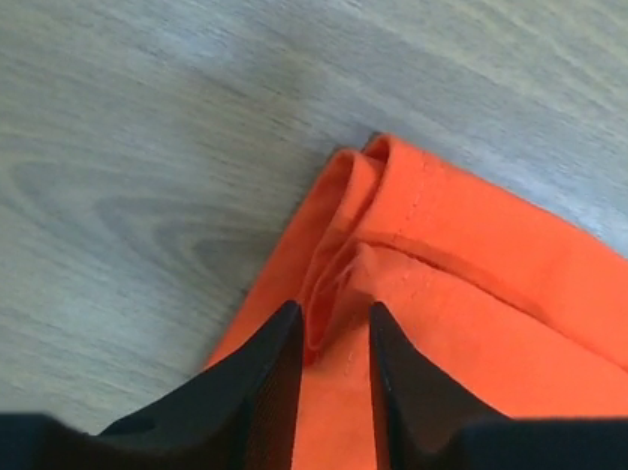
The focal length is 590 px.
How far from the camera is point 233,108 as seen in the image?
16.2cm

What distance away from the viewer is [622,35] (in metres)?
0.167

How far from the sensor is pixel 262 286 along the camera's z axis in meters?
0.171

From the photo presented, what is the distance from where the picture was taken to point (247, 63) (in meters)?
0.159

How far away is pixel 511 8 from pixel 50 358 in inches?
6.48

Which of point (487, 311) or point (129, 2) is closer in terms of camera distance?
point (129, 2)

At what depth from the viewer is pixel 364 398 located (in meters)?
0.085

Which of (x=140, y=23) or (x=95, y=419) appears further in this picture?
(x=95, y=419)

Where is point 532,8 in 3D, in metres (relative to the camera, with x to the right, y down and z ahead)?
(0.062, -0.065, 0.163)

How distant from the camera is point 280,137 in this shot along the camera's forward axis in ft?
0.540

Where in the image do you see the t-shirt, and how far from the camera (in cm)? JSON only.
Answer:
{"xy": [519, 325], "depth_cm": 17.8}

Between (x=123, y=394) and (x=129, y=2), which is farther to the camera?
(x=123, y=394)

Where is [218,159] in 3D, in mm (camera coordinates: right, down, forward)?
(-26, -21, 164)

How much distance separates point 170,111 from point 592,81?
0.401 feet

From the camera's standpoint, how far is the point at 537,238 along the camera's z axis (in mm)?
174

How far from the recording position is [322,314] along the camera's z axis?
0.558 feet

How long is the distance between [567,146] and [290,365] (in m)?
0.119

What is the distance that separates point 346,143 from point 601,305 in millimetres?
97
